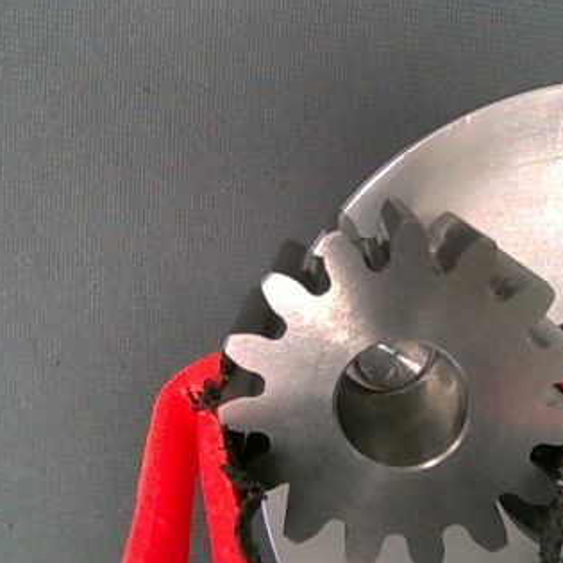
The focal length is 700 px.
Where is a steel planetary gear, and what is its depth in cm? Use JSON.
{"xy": [408, 361], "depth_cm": 9.4}
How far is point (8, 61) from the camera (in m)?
0.127
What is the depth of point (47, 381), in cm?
13.2
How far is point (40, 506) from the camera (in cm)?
13.5
